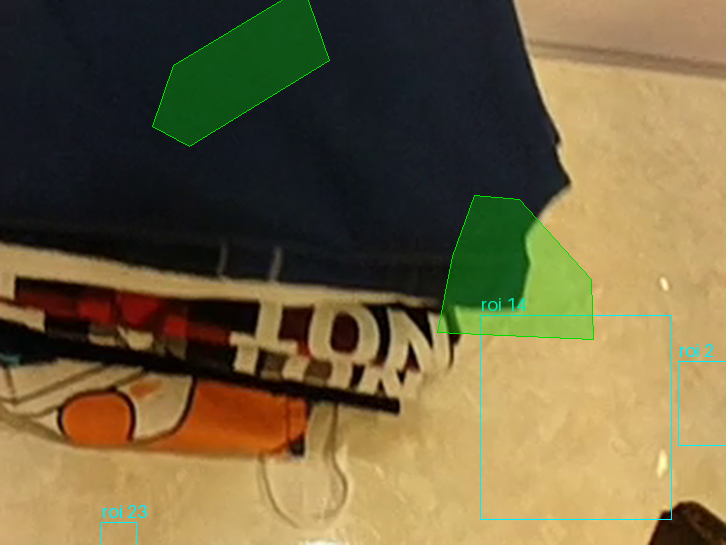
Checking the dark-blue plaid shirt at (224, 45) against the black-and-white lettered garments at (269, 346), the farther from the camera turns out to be the black-and-white lettered garments.
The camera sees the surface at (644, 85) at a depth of 61 cm.
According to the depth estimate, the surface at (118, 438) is 39 cm from the camera.
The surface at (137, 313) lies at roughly 34 cm from the camera.
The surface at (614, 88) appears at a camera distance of 61 cm.
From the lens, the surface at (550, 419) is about 46 cm away.
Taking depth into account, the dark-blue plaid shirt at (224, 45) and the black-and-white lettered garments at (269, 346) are 14 cm apart.
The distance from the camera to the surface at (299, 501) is 41 cm.
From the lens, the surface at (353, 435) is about 44 cm away.
